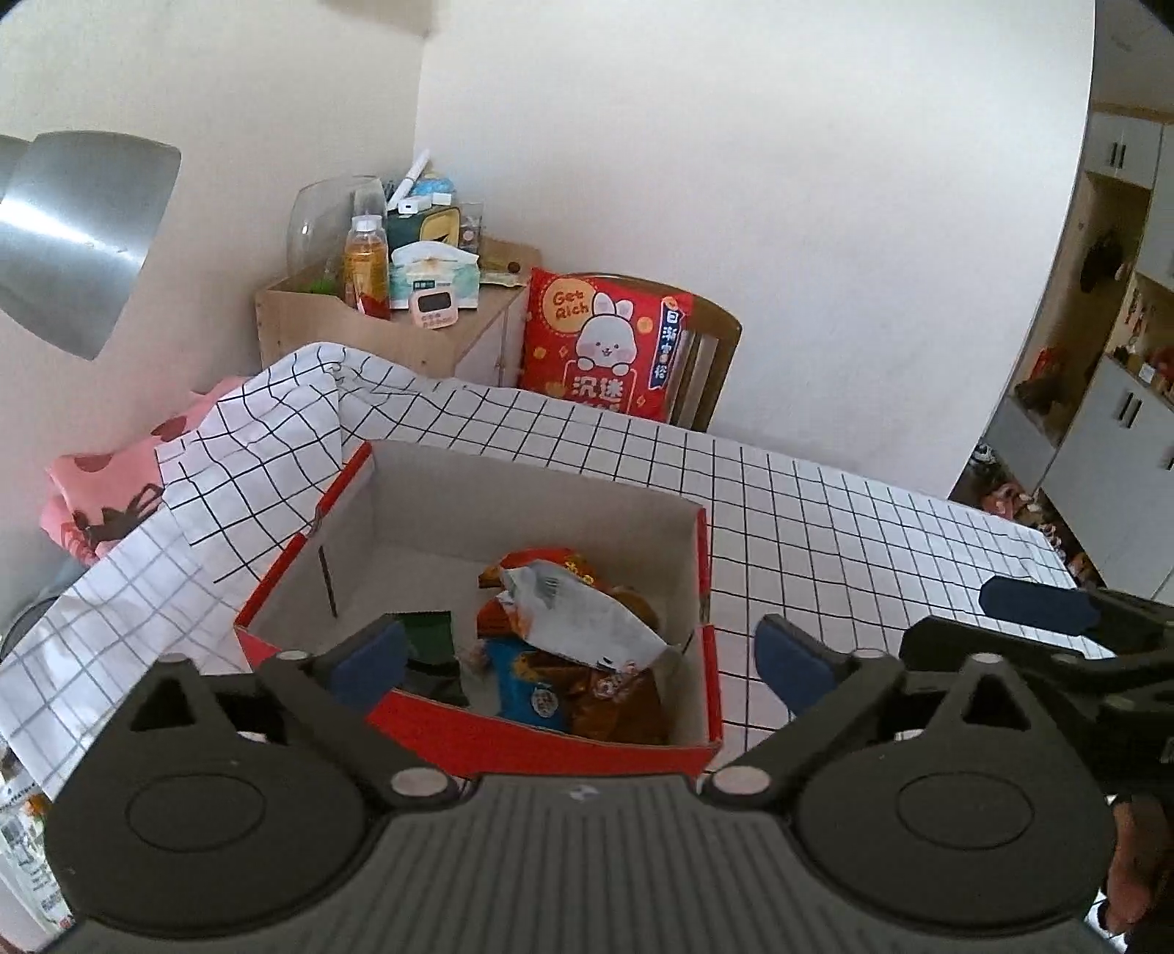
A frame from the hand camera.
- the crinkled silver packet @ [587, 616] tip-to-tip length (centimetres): 10.7
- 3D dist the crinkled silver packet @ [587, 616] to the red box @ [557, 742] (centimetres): 10.0
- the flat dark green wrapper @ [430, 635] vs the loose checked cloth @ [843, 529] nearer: flat dark green wrapper
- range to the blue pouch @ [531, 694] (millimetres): 354
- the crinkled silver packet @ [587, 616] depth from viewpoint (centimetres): 34.5
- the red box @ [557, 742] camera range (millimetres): 258
